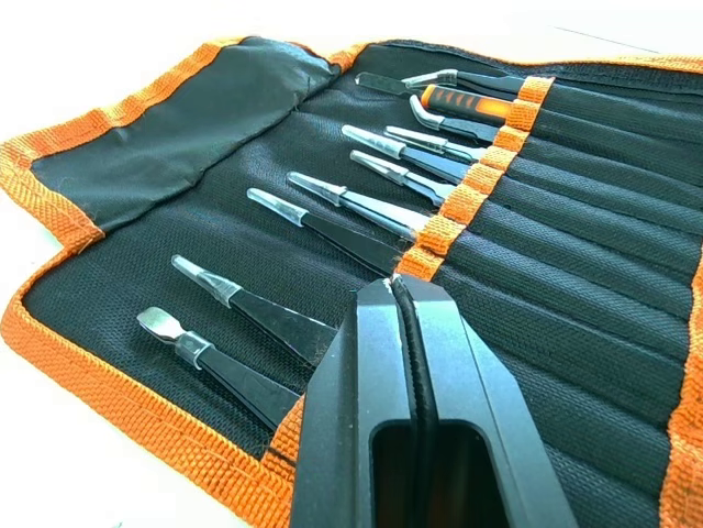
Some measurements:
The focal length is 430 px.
point (267, 208) z-depth:
15 cm
3D dist point (658, 131) to point (173, 106):
19 cm
measured depth of point (246, 397):
10 cm
point (173, 106) distance from viewpoint:
18 cm
point (326, 230) camera distance:
14 cm
